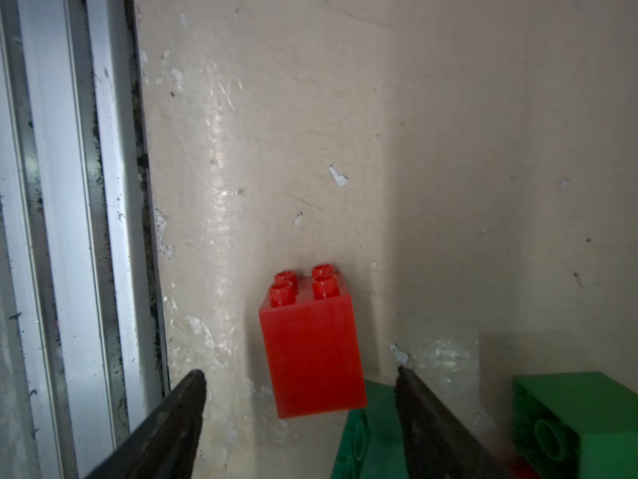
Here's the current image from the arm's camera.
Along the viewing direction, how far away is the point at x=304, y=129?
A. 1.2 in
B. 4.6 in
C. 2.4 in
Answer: B.
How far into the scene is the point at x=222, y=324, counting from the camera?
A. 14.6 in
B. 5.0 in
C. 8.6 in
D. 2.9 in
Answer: B.
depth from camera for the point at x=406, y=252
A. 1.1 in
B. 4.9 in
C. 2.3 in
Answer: B.
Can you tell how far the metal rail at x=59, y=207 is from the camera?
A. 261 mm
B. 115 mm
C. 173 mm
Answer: B.
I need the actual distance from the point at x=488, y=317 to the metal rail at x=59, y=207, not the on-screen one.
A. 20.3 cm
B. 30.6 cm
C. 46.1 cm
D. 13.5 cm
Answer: A.
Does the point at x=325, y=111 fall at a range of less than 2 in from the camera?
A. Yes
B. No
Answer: B.
